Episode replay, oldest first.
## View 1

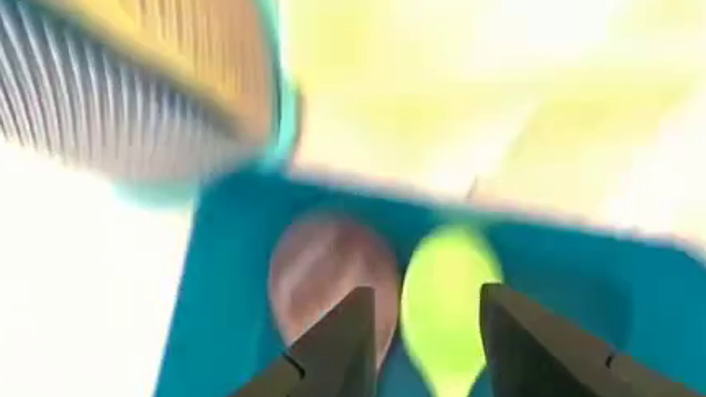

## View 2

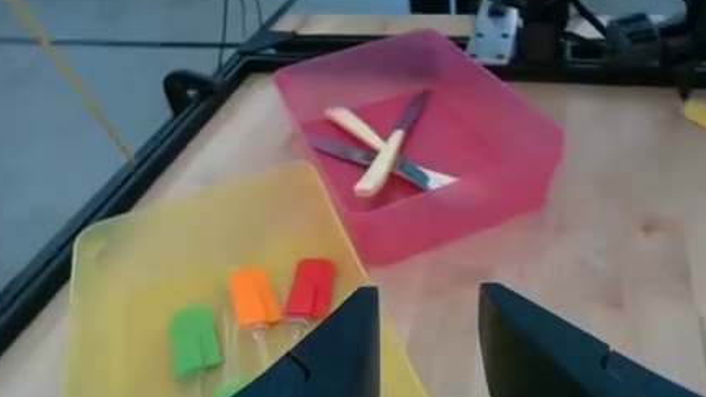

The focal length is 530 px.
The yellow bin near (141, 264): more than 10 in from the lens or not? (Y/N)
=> Y
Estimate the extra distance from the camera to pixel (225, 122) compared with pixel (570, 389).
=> 22.6 in
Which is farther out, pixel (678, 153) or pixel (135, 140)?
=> pixel (135, 140)
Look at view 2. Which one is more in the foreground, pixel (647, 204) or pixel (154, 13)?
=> pixel (647, 204)
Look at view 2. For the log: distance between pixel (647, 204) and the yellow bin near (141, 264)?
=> 16.8 in
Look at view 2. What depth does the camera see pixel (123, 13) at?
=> 148.7 in
